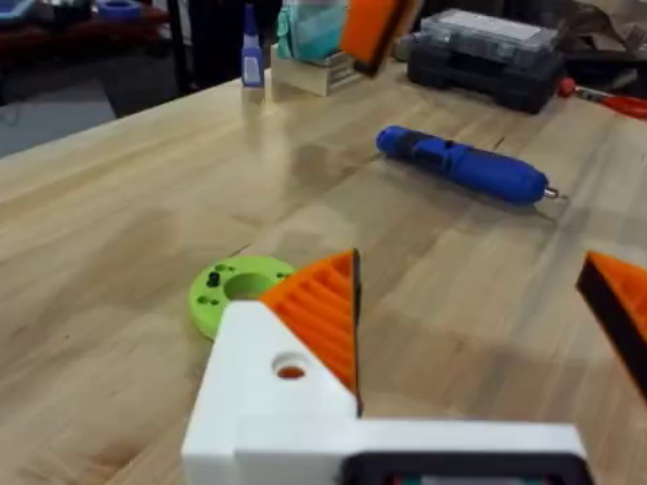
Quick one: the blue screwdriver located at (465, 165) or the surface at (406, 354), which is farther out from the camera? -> blue screwdriver located at (465, 165)
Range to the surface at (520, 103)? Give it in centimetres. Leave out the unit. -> 75.1
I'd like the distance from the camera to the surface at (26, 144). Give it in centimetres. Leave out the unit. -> 131.4
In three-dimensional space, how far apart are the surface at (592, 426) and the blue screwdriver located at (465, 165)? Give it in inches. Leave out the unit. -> 12.0
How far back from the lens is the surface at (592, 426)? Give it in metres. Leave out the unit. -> 0.323
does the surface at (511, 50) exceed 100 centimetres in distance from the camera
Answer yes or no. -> no
